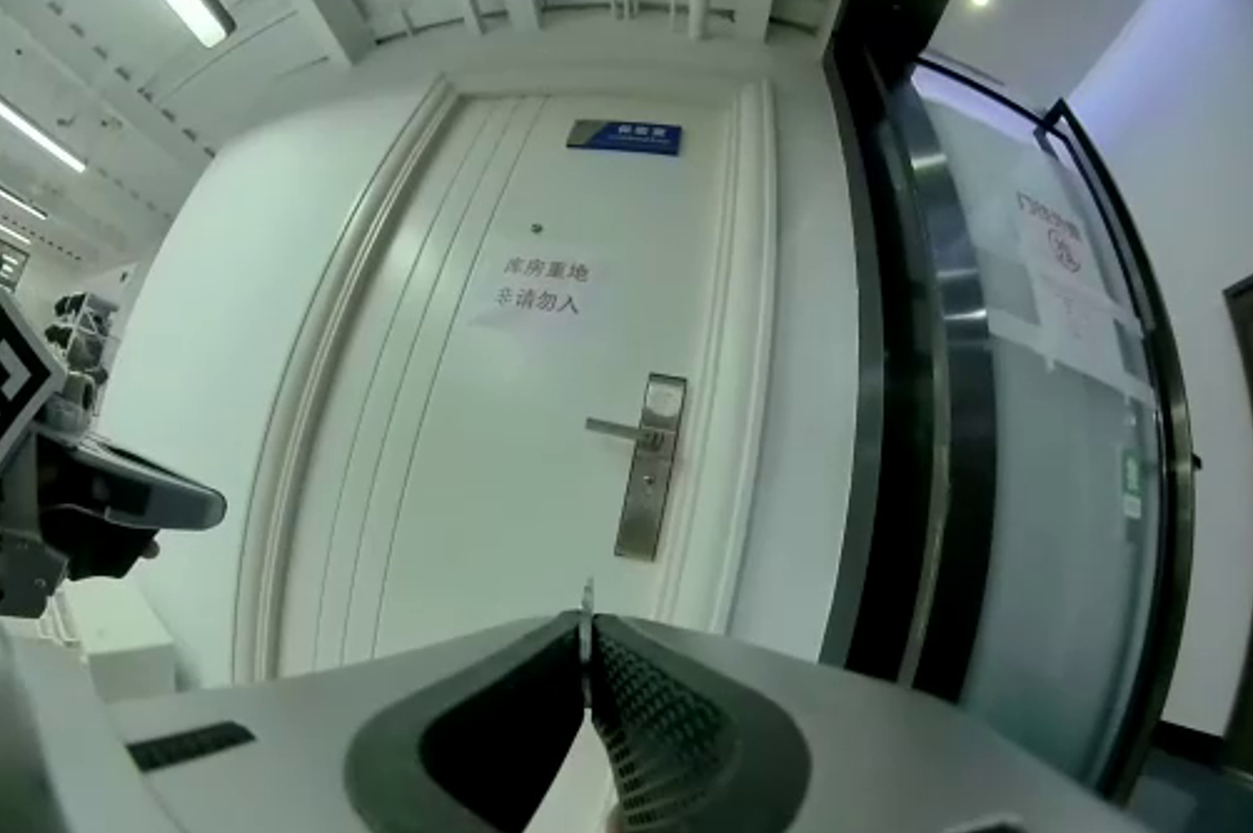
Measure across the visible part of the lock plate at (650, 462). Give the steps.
Real size ≈ 34.0 cm
Opposite edges: (634, 557), (668, 378)
Size in pixels = sqrt((668 - 634)^2 + (557 - 378)^2) = 182 px
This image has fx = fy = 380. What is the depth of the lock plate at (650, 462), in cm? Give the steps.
Distance from the camera = focal length * real size / size in pixels = 380 * 34.0 / 182 = 71.0 cm
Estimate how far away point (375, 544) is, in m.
0.693
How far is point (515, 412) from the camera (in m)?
0.727
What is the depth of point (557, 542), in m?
0.666
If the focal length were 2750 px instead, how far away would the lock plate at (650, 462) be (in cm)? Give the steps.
Distance from the camera = focal length * real size / size in pixels = 2750 * 34.0 / 182 = 513.7 cm
